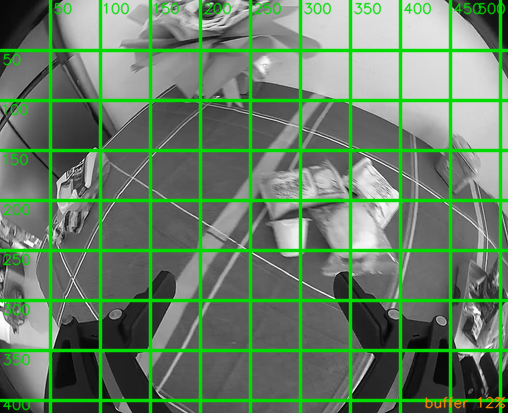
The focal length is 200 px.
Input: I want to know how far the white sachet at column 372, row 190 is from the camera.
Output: Approximately 22.3 cm
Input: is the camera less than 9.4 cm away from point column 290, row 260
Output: No
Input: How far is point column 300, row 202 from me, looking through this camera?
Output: Approximately 21.4 cm
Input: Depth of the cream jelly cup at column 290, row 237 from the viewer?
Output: Approximately 19.6 cm
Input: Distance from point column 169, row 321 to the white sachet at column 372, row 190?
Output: Approximately 30.5 cm
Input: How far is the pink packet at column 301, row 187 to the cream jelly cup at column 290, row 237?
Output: Approximately 5.8 cm
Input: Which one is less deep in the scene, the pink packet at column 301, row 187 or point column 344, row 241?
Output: Point column 344, row 241
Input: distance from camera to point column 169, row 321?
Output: Approximately 19.0 cm
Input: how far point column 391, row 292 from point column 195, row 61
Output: Approximately 42.3 cm
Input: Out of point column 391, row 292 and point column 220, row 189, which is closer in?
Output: Point column 391, row 292
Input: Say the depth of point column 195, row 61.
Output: Approximately 22.0 cm
